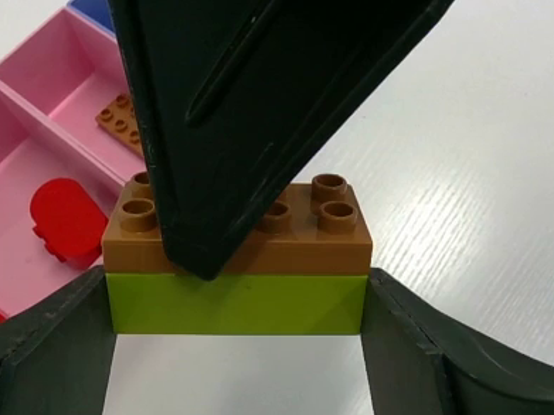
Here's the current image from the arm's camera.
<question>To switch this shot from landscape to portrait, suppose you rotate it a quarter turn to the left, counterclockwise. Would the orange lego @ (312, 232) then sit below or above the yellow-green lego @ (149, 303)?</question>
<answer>above</answer>
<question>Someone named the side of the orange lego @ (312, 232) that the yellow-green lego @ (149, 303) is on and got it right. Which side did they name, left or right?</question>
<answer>left</answer>
